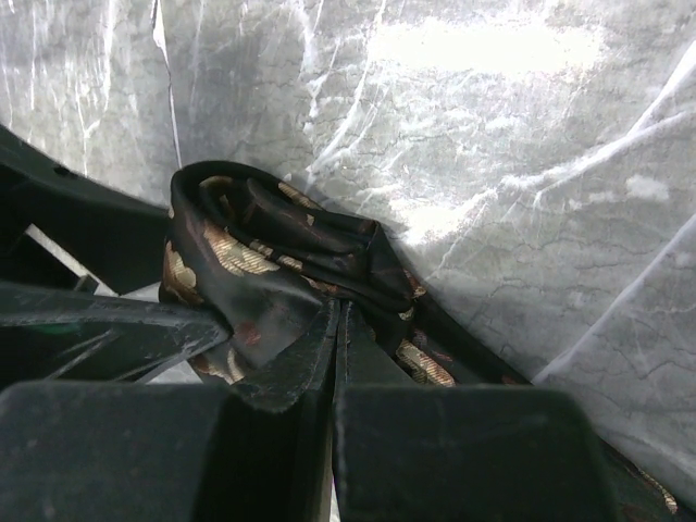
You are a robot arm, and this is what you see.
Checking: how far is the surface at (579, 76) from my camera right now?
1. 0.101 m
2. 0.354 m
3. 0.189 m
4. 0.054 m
1
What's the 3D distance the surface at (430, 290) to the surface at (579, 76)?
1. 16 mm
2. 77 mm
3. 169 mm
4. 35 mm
2
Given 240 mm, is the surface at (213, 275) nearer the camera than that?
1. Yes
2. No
1
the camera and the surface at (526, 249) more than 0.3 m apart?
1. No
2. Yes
1
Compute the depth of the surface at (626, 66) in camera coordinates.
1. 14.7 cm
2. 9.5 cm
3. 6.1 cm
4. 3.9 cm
2
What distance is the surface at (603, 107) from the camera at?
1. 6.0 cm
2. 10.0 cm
2
